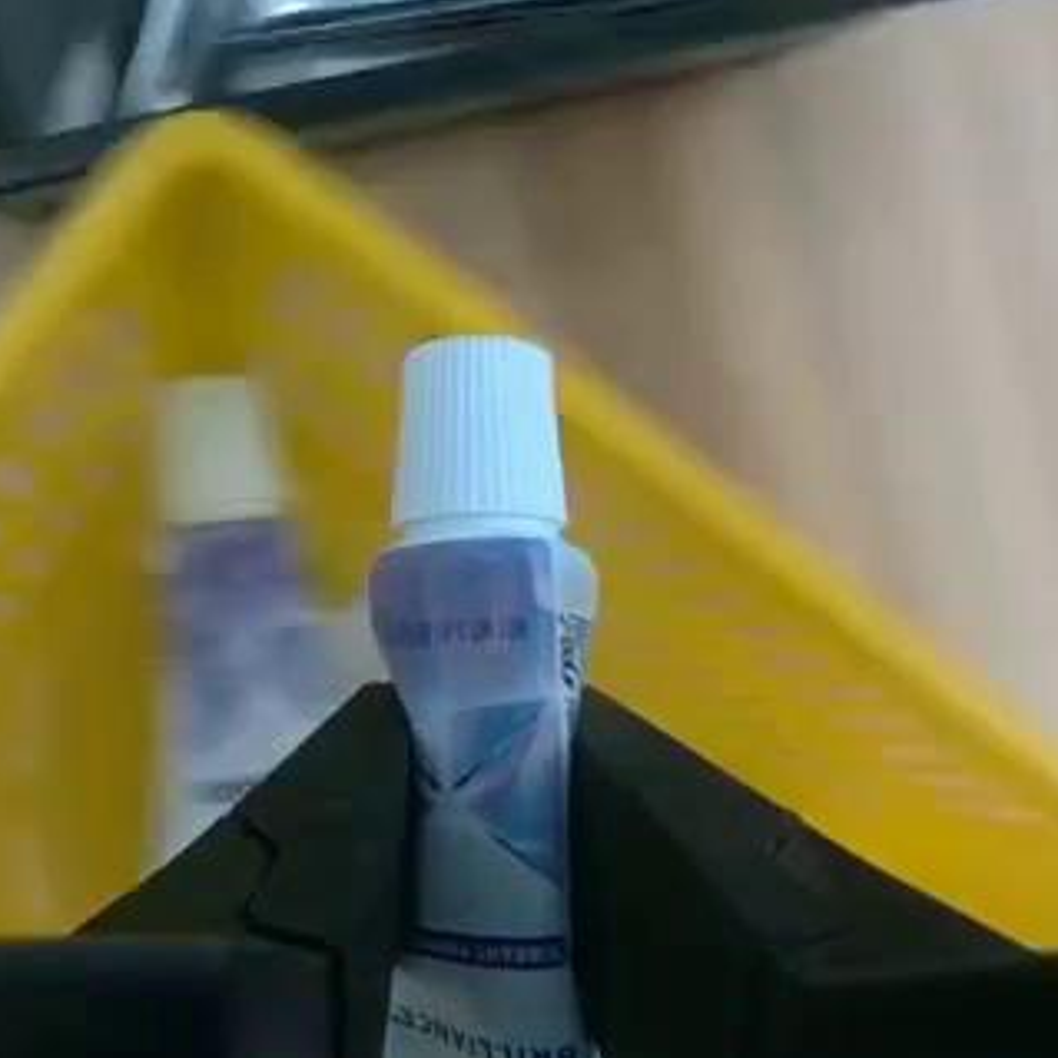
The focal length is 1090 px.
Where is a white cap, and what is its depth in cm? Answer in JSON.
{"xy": [482, 402], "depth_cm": 9.8}
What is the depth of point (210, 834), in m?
0.073
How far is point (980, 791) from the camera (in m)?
0.125
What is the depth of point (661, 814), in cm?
7.5
